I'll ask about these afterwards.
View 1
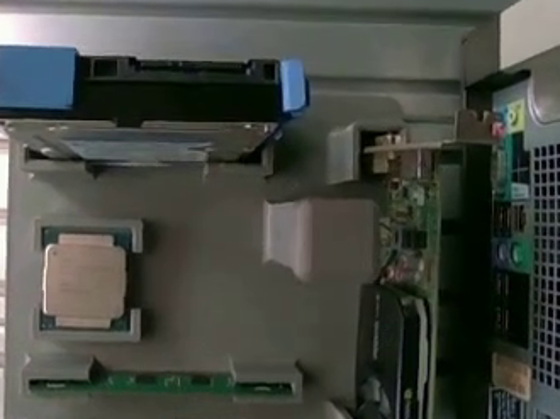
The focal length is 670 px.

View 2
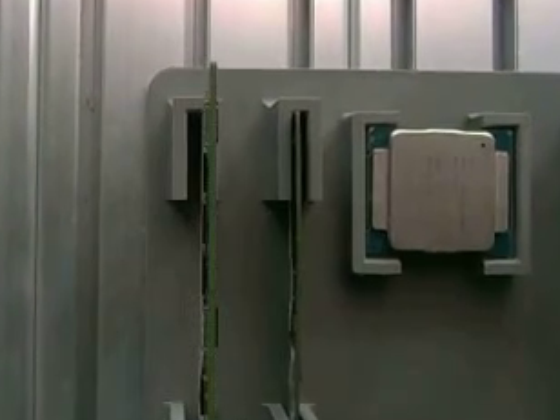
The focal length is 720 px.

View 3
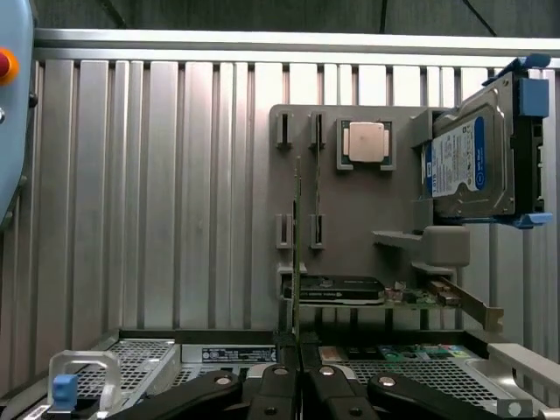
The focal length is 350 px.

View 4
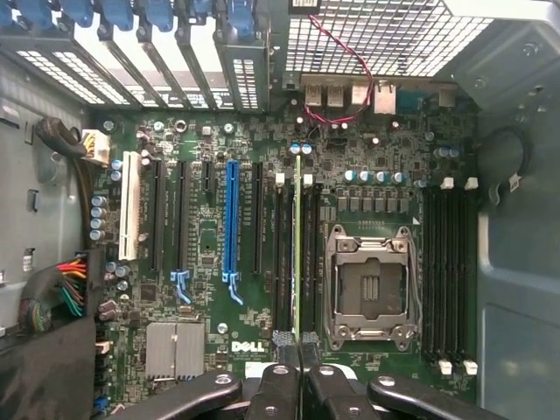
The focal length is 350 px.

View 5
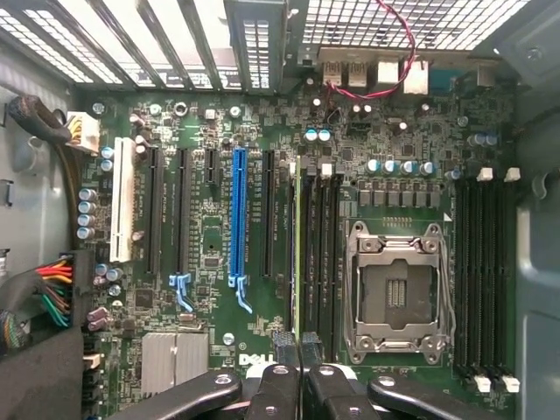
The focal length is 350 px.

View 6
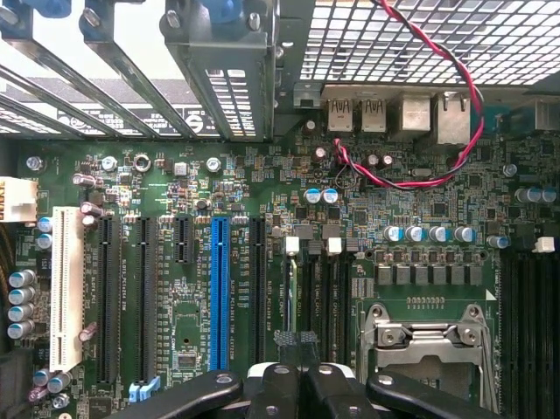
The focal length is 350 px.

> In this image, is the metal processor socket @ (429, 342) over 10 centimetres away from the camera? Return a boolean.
True
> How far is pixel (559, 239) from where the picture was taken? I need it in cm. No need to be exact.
19 centimetres.
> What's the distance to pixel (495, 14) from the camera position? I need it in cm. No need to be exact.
11 centimetres.
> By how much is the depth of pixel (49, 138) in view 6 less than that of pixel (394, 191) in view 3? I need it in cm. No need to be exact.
19 centimetres.
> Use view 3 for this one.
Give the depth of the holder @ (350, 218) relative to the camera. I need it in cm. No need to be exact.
38 centimetres.
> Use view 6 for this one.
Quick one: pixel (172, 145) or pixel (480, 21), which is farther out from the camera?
Pixel (172, 145).
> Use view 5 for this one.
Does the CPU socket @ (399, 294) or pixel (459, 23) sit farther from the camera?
The CPU socket @ (399, 294).
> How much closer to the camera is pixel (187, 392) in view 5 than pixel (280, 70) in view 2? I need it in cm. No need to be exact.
19 centimetres.
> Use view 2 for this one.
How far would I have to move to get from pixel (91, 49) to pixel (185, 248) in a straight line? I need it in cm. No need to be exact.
8 centimetres.
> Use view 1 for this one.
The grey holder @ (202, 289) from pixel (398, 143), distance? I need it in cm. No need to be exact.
13 centimetres.
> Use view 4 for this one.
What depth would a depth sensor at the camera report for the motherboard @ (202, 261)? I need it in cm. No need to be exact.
28 centimetres.
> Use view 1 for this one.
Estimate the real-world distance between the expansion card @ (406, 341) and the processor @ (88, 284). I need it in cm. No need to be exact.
16 centimetres.
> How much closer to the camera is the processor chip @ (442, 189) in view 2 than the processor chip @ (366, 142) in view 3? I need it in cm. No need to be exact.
11 centimetres.
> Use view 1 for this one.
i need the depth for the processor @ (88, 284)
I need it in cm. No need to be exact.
34 centimetres.
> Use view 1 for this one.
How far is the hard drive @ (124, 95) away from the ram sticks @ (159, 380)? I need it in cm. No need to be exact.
18 centimetres.
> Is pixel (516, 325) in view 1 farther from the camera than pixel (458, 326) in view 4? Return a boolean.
True
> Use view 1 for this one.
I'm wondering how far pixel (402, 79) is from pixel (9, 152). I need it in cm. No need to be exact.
23 centimetres.
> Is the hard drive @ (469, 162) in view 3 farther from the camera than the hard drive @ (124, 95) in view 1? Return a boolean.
True
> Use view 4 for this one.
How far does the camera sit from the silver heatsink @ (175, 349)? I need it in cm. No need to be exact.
27 centimetres.
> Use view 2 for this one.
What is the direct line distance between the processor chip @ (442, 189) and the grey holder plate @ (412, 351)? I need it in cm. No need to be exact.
6 centimetres.
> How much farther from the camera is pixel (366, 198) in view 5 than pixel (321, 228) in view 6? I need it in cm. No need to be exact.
5 centimetres.
